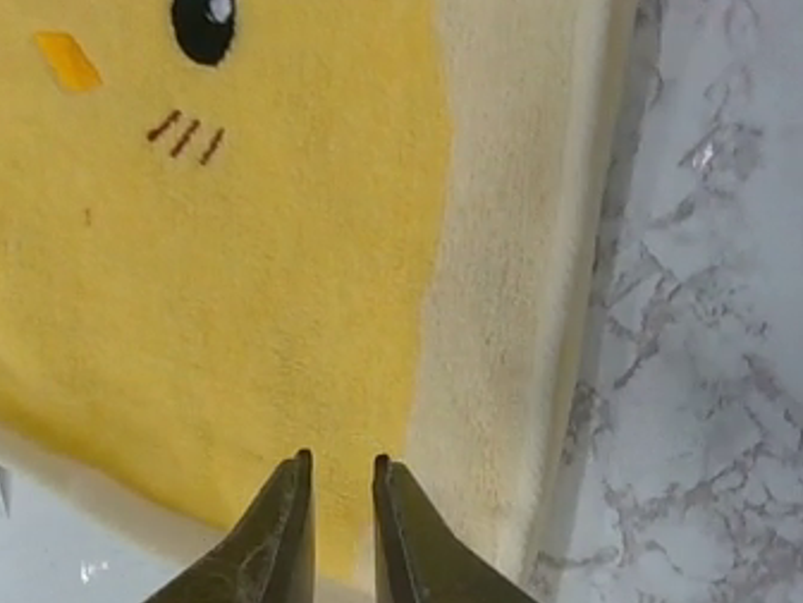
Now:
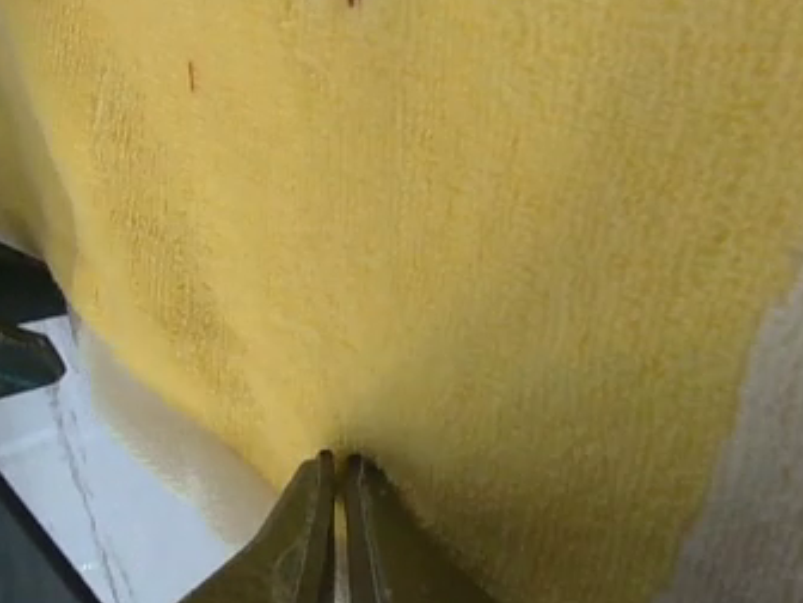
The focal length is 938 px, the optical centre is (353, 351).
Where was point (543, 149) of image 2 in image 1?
[301, 263]
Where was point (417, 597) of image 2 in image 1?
on the gripper
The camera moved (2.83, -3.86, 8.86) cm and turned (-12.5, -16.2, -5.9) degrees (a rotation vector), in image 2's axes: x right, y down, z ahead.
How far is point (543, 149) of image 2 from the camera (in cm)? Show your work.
In image 1: (301, 263)
Lens distortion: small
Without the rotation = (301, 263) rotated by (12.5, 16.2, 5.9) degrees = (596, 51)
Shift in y = 51 − 149 = -98 px
Pixels from centre = 51 − 351 = -300 px
Depth = (focal length × move down − pixels from centre × move ahead) / shift = (938 × (-3.86) − (-300) × 8.86) / (-98) = (-3620.68 − (-2658)) / (-98) = -962.68 / (-98) = 9.8 cm
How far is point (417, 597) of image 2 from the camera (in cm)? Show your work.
In image 1: it moves with the camera, so can't triangulate
Depth by eye ≈ 9.1 cm
